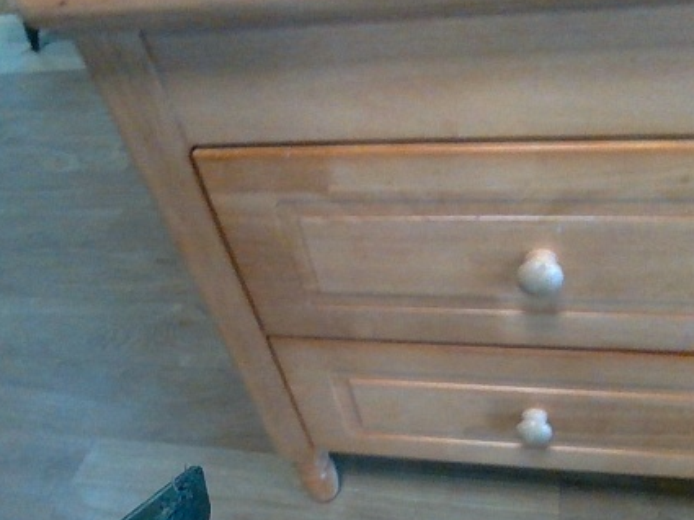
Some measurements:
How far should the hand move laterally to line up with the drawer at (678,416)? A rough figure will do. Reply in plain English.
I need to move sideways to line up with the drawer at (678,416), and the move is 182 millimetres to the right.
How far should the hand move laterally to line up with the round knob at (541,277)? A rough figure will do. Reply in plain English.
I need to move sideways to line up with the round knob at (541,277), and the move is 64 millimetres to the right.
Camera distance of the drawer at (678,416)? A rough figure will do. Reply in plain English.
The camera sees the drawer at (678,416) at a depth of 459 millimetres.
